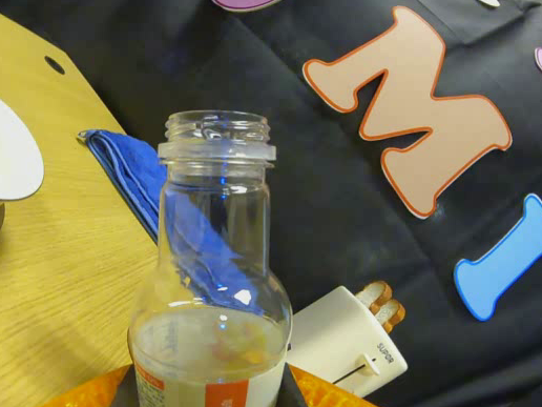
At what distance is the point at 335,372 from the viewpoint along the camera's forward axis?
329 millimetres

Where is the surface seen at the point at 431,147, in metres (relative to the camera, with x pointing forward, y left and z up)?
(0.551, -0.289, 0.114)

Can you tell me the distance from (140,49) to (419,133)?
0.548m

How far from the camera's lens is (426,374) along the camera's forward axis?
1.821ft

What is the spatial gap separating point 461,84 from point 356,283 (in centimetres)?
47.4

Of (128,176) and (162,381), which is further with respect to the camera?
(128,176)

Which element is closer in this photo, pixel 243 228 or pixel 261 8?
pixel 243 228

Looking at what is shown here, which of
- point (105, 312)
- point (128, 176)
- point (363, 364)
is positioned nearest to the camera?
point (105, 312)

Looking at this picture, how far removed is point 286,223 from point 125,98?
40.4 centimetres

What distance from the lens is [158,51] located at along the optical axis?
0.567 m

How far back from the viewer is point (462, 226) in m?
0.552

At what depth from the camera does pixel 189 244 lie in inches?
4.05

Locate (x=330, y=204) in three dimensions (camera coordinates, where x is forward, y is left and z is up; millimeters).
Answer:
(561, -100, -1)

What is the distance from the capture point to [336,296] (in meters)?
0.466

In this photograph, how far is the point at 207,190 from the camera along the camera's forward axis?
102mm

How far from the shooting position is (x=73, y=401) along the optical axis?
0.284ft

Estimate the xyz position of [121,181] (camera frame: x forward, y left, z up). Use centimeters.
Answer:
(37.7, 17.9, 3.2)

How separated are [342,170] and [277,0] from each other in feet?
1.298

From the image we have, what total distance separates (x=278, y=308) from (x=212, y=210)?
44 millimetres

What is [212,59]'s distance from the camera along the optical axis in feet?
1.870

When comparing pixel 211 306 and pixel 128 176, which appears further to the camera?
pixel 128 176

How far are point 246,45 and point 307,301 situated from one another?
0.533m

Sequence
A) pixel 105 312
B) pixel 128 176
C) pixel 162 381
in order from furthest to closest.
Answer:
pixel 128 176 → pixel 105 312 → pixel 162 381
